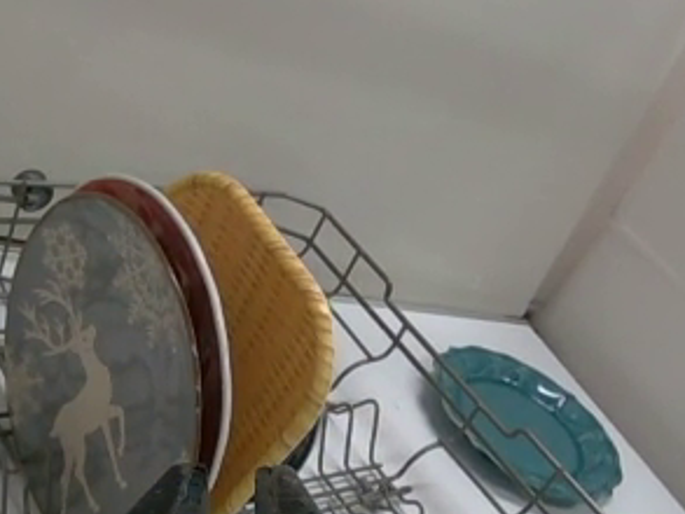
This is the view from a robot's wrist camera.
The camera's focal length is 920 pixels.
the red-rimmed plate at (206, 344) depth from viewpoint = 44.5 cm
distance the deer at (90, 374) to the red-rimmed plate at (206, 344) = 8.6 cm
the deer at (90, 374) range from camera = 48.8 cm
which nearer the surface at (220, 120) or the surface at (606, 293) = the surface at (220, 120)
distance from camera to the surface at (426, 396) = 86.4 cm
